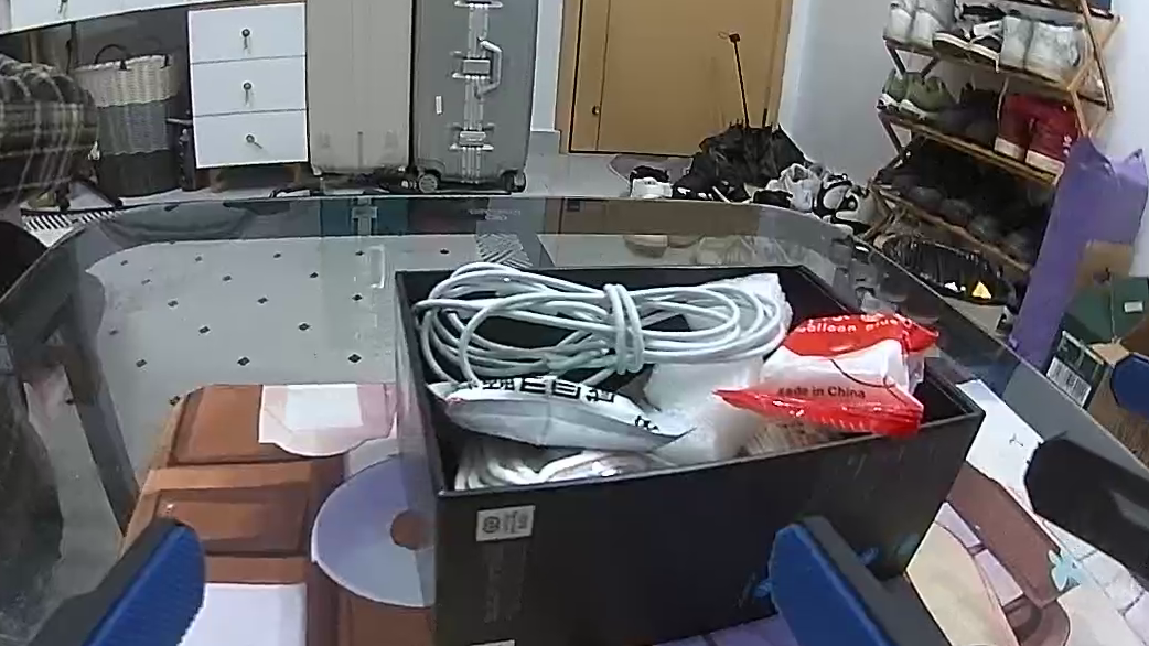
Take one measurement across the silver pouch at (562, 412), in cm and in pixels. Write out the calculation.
Physical span ≈ 2.0 cm
Opposite edges: (560, 449), (565, 380)
Apparent span = √((565 - 560)² + (449 - 380)²) = 69 px
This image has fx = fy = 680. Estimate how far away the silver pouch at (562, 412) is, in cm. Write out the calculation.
Depth = focal length × physical span / apparent span = 680 × 2.0 / 69 = 19.7 cm
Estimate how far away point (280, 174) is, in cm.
193.3
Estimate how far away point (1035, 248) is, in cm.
116.1
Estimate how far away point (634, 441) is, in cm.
18.6
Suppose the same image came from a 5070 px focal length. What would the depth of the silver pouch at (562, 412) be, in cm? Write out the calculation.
Depth = focal length × physical span / apparent span = 5070 × 2.0 / 69 = 147.0 cm
